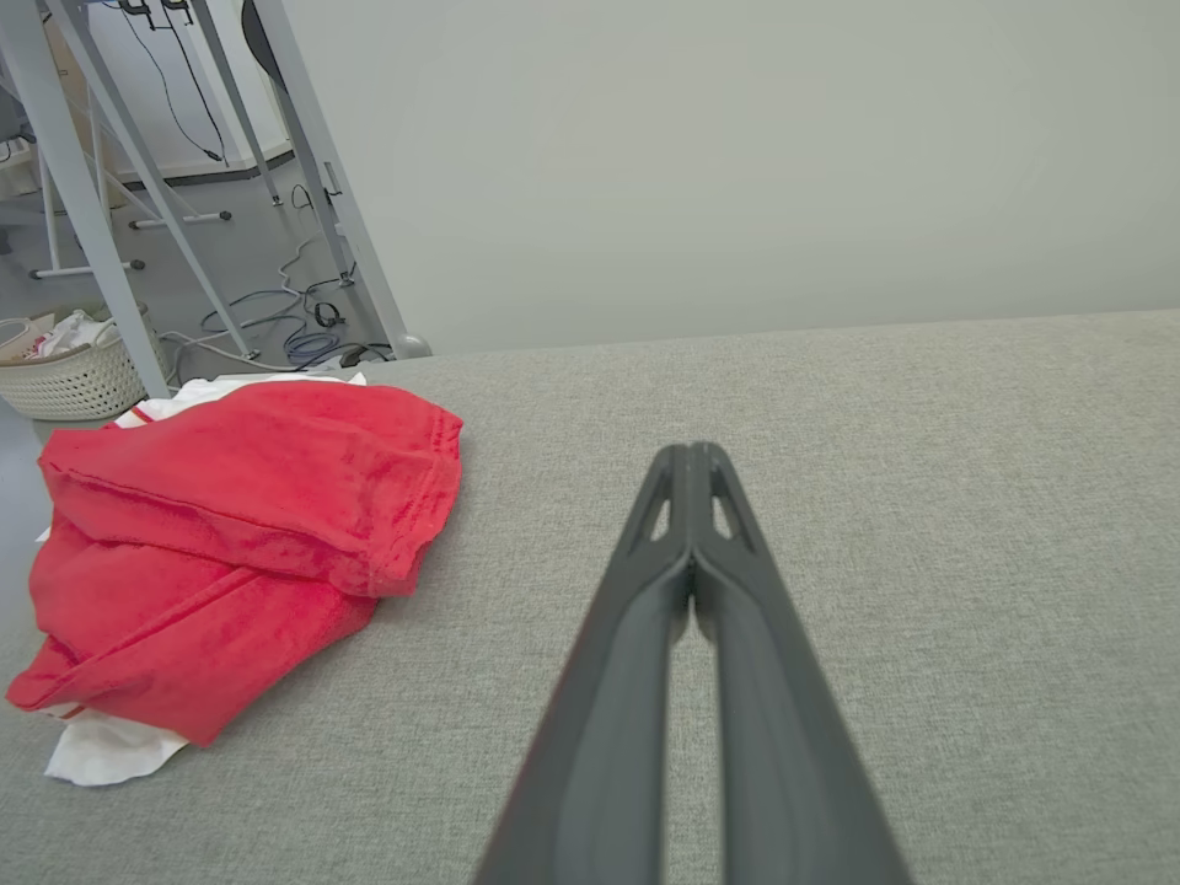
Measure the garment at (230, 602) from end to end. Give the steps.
Actual size: about 16.6 cm
Edges: (212, 740), (261, 383)
Size in the image = sqrt((261 - 212)^2 + (740 - 383)^2) = 360 px
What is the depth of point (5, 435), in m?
1.180
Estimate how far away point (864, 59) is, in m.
0.523
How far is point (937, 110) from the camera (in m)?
0.542
